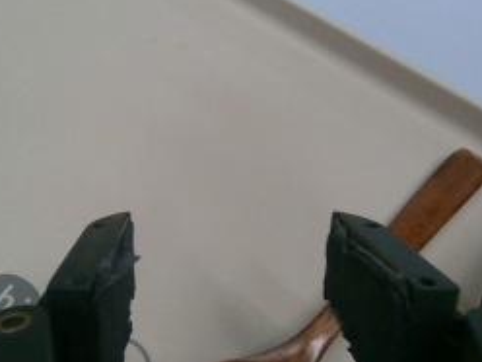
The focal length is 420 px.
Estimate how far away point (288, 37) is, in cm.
20.5
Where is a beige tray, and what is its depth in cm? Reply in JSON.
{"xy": [6, 113], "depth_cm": 18.7}
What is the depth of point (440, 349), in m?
0.069
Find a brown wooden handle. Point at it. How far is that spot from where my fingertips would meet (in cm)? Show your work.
Where the fingertips would meet: at (228, 246), depth ≈ 11.2 cm
Brown wooden handle: at (457, 178), depth ≈ 16.1 cm
Ahead = object depth - fingertip depth = 16.1 - 11.2 = 4.9 cm
Right of the fingertips ≈ 9.2 cm
Down from the fingertips ≈ -2.3 cm
Straight-line distance = √(ahead² + right² + down²) = √(4.9² + 9.2² + (-2.3)²) = 10.7 cm
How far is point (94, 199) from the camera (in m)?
0.167
